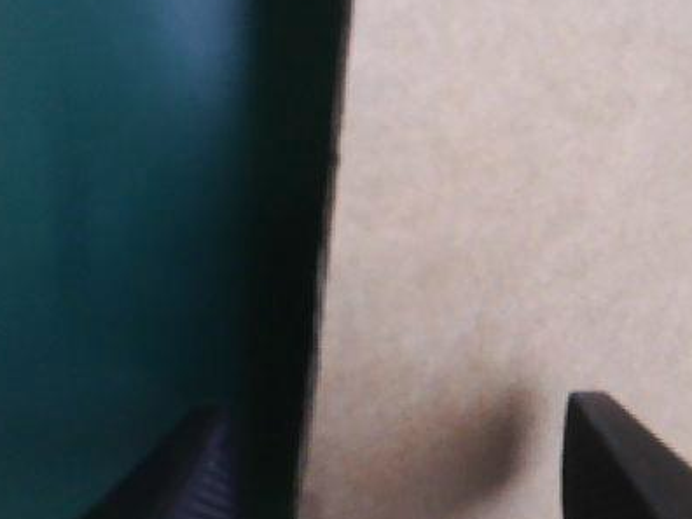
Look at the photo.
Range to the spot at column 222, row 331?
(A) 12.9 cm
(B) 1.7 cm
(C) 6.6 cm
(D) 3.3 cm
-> (A)
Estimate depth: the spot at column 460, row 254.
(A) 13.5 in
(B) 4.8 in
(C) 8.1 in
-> (B)
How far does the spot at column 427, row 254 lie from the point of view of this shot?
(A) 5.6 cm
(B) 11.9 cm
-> (B)
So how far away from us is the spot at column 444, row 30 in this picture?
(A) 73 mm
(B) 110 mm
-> (B)
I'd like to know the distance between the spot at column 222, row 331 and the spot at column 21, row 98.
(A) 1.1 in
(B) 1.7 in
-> (B)
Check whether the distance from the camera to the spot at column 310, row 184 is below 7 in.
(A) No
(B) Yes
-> (B)
